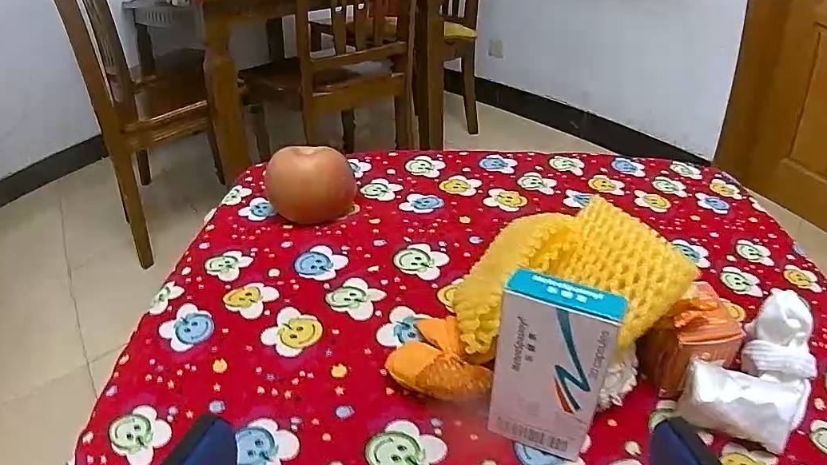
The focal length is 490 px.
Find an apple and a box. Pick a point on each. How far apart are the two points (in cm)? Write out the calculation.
Apple: at (311, 184), depth ≈ 37.5 cm
Box: at (554, 359), depth ≈ 20.0 cm
Gap in the image plane ≈ 18.7 cm
Depth gap = 37.5 − 20.0 = 17.5 cm
Total distance = √(gap in the image plane² + depth gap²) = √(18.7² + 17.5²) = 25.6 cm
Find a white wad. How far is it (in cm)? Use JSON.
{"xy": [743, 404], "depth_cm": 21.0}
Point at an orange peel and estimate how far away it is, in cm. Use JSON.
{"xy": [439, 368], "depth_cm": 24.0}
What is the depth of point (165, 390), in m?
0.248
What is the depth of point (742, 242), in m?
0.388
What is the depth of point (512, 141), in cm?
196.5
